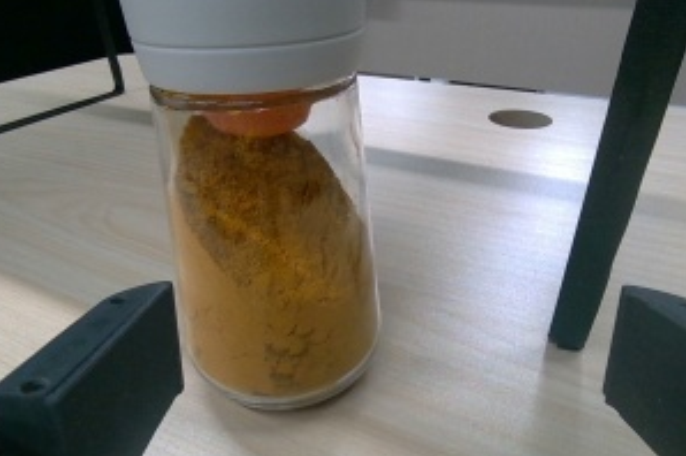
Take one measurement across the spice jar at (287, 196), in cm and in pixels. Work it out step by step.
Real span ≈ 5.2 cm
Edges: (170, 203), (365, 193)
Span in pixels = √((365 - 170)² + (203 - 193)²) = 195 px
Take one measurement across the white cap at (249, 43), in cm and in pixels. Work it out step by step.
Real span ≈ 5.0 cm
Edges: (134, 43), (357, 43)
Span in pixels = 357 - 134 = 223 px
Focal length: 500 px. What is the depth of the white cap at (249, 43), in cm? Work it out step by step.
Depth = focal length · real span / span in pixels = 500 · 5.0 / 223 = 11.2 cm
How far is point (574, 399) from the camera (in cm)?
15.7
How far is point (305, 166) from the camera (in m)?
0.122
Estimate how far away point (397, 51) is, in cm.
160.7
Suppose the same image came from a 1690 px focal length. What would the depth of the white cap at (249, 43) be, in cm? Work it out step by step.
Depth = focal length · real span / span in pixels = 1690 · 5.0 / 223 = 37.9 cm
